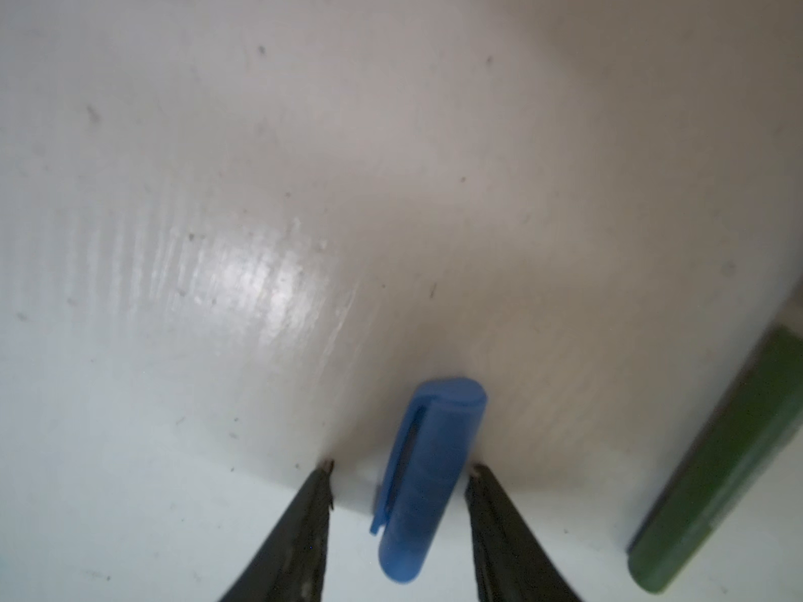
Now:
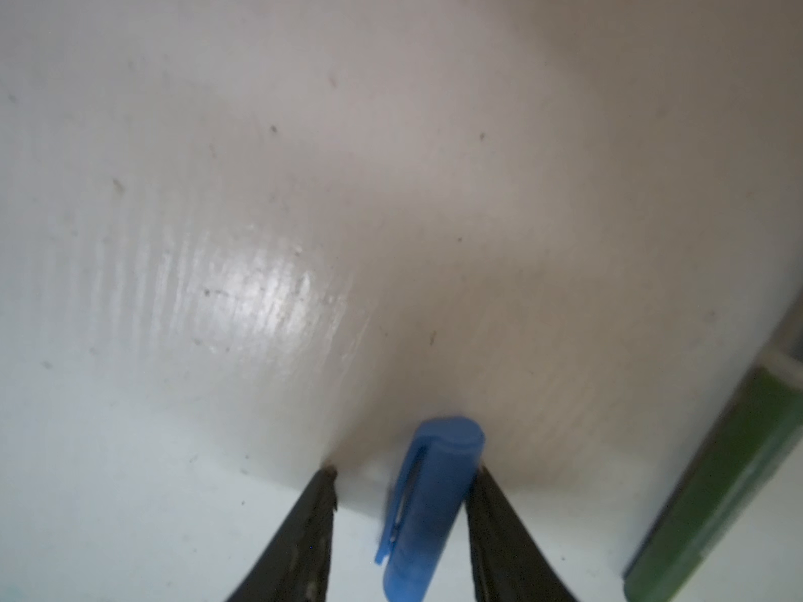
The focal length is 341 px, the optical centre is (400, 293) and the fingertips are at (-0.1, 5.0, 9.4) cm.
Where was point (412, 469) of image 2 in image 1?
[410, 430]
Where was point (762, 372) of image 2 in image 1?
[782, 331]
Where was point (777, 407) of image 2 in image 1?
[799, 365]
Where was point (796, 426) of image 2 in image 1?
out of view
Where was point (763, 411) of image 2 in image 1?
[784, 369]
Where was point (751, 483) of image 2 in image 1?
[767, 449]
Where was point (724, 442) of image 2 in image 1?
[739, 406]
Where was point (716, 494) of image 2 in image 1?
[730, 460]
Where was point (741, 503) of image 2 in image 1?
[756, 470]
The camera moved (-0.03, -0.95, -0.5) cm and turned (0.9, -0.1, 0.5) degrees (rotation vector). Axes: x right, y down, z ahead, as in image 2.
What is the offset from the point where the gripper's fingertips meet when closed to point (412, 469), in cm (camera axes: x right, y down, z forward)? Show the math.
Same point in image 1: (410, 430)
Lens distortion: small, but non-square pixels can throw off triangulation
Estimated depth ≈ 9.2 cm
Right of the camera ≈ 0.3 cm
Down from the camera ≈ 4.5 cm
From the fingertips = (right, down, depth) - fingertips = (0.3, 4.5, 9.2) - (-0.1, 5.0, 9.4) = (0.4, -0.5, -0.2) cm
Between the fingers? yes
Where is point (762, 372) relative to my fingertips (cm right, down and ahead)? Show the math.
Same point in image 1: (782, 331)
Lens distortion: small
Corrected for the turn = (782, 331) rotated by (-0.9, 0.1, -0.5) degrees = (784, 333)
Shift in y = 333 - 372 = -39 px
Pixels from centre = 333 - 293 = 40 px
Depth = (focal length * move down - pixels from centre * move ahead) / shift = (341 * (-0.95) - 40 * (-0.5)) / (-39) = (-323.95 - (-20)) / (-39) = -303.95 / (-39) = 7.8 cm
Right of the camera = (x - centre x) * depth / focal length = (762 - 400) * 7.8 / 341 = 8.3 cm
Down from the camera = (y - centre y) * depth / focal length = (372 - 293) * 7.8 / 341 = 1.8 cm
From the fingertips = (right, down, depth) - fingertips = (8.3, 1.8, 7.8) - (-0.1, 5.0, 9.4) = (8.4, -3.2, -1.6) cm
Between the fingers? no
